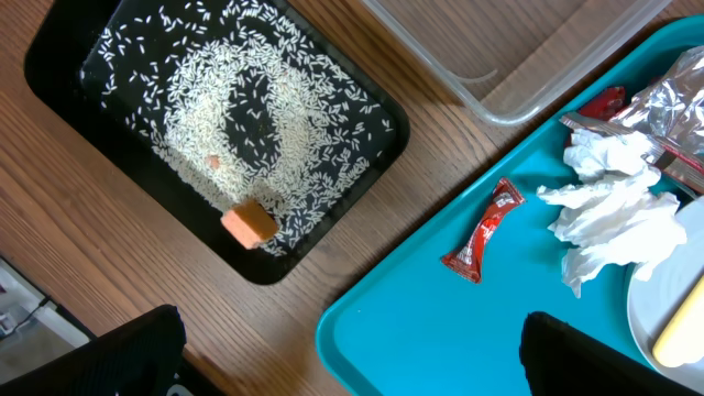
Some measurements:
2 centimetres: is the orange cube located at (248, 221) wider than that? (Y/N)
Y
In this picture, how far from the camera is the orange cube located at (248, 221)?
Approximately 29.0 centimetres
